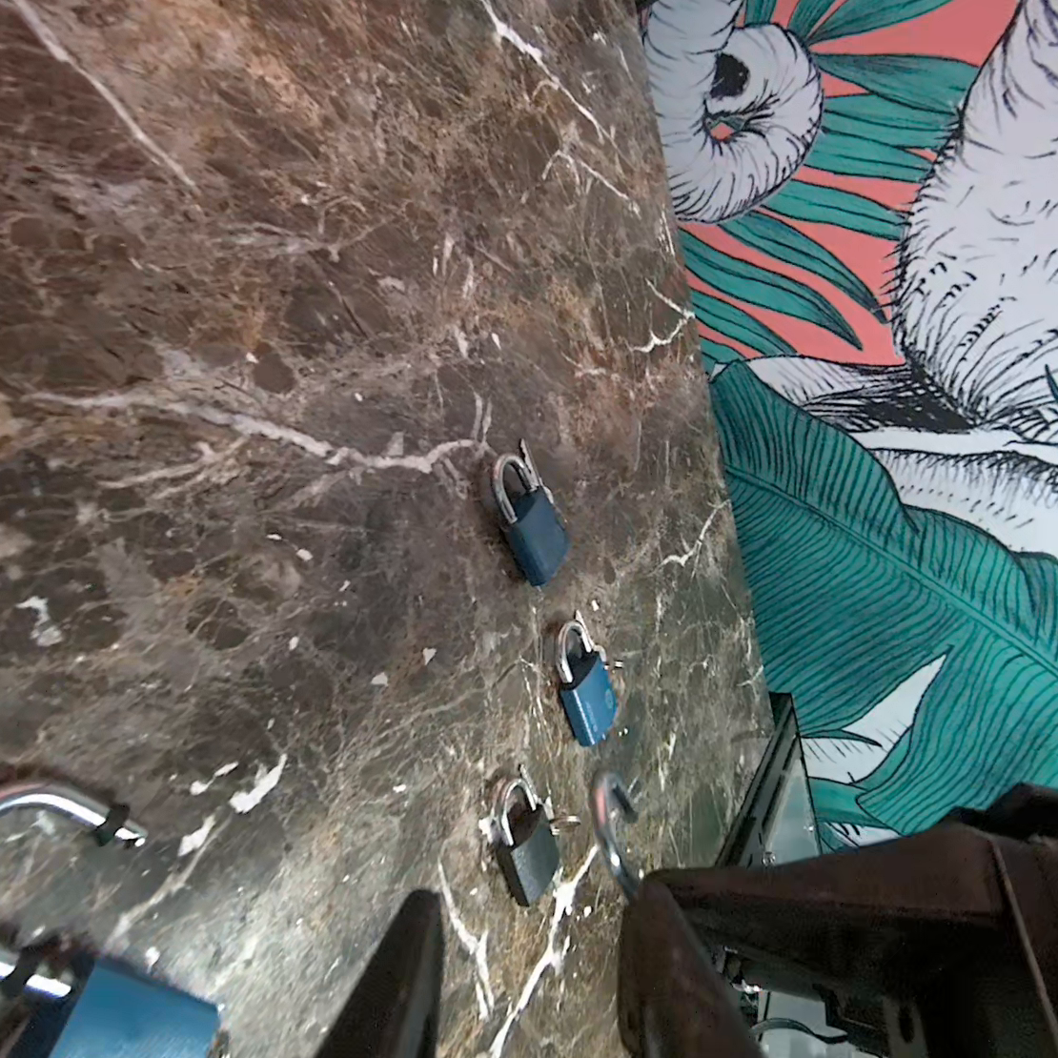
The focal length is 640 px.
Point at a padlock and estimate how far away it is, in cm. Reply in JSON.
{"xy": [538, 538], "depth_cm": 32.5}
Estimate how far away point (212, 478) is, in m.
0.202
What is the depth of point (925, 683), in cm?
66.8
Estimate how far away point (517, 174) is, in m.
0.383
